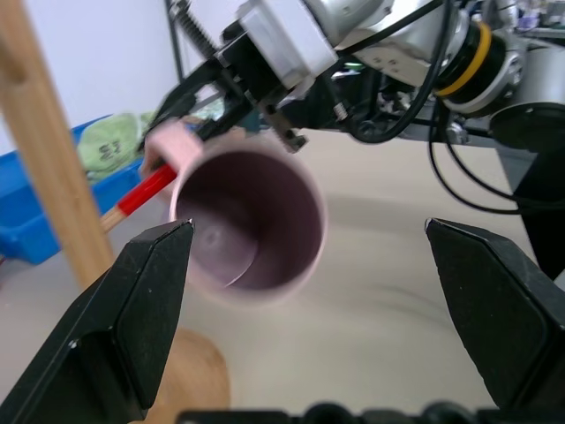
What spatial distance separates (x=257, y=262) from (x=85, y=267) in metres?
0.104

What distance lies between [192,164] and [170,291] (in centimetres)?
11.1

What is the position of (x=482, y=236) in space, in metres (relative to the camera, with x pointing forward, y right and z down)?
(0.078, 0.045, 0.005)

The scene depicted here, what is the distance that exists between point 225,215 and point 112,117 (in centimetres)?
51.8

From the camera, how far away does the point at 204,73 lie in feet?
0.686

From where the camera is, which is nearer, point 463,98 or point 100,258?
point 100,258

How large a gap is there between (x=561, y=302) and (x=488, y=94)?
26.4 centimetres

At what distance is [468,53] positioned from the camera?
0.257 meters

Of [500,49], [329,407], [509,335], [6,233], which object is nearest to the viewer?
[329,407]

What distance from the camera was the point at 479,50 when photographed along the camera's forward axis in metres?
0.257

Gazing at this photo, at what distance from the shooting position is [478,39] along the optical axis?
0.256 metres

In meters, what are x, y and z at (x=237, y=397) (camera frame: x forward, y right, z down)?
(0.279, -0.036, 0.149)

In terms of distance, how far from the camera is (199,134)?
22.5cm

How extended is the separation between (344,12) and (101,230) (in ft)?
0.631

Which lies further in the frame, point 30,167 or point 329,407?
point 30,167

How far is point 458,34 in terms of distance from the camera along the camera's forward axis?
24.9cm

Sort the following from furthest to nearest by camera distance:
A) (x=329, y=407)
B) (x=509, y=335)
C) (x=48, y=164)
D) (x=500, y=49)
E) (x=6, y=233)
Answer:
(x=6, y=233)
(x=500, y=49)
(x=48, y=164)
(x=509, y=335)
(x=329, y=407)

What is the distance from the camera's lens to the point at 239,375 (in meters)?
0.295

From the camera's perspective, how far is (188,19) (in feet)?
0.686

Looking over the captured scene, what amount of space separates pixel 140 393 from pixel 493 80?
30.8 cm

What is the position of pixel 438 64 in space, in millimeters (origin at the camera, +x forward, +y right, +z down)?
(240, 108, -103)

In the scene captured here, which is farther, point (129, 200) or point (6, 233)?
point (6, 233)

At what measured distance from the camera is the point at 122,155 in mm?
579
